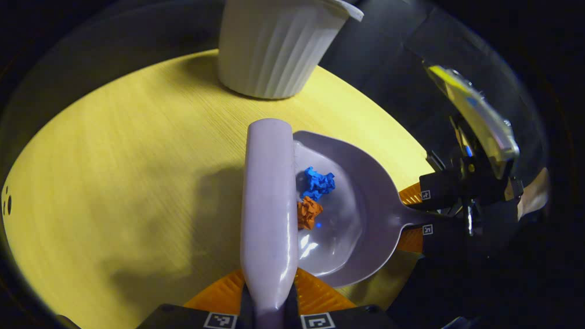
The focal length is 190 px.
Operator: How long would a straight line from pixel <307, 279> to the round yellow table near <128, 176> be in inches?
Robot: 9.8 inches.
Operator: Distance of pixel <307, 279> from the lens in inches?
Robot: 4.1 inches.
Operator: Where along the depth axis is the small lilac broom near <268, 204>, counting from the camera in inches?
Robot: 4.4 inches.
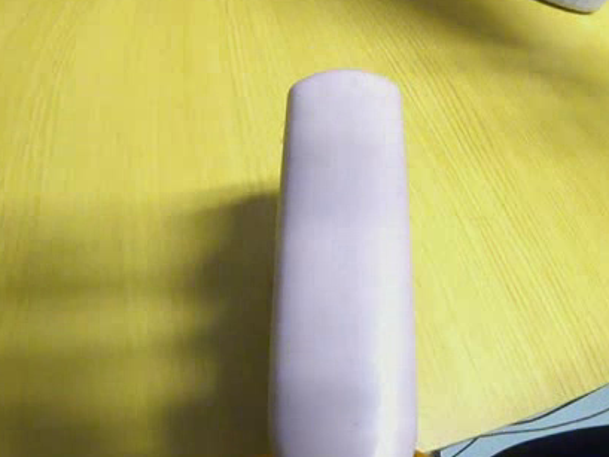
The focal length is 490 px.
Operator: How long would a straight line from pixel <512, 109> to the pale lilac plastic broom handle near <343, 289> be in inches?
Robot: 9.8 inches.
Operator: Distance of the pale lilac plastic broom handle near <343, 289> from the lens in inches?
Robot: 4.5 inches.
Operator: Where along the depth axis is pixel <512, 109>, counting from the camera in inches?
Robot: 11.5 inches.
